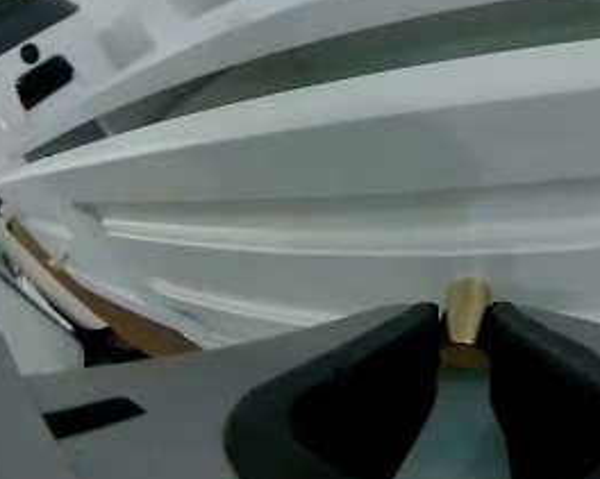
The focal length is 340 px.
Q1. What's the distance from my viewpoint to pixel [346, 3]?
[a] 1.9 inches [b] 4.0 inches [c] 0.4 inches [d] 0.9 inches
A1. b

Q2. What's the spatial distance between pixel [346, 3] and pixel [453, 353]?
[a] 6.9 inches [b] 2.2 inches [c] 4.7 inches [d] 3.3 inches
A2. c

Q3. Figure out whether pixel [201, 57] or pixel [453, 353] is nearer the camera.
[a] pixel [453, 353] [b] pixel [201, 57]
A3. a

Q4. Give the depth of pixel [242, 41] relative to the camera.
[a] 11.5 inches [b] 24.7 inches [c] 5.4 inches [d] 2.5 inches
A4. c

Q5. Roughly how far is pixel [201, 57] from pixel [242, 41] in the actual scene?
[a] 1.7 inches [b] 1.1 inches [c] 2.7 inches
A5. b

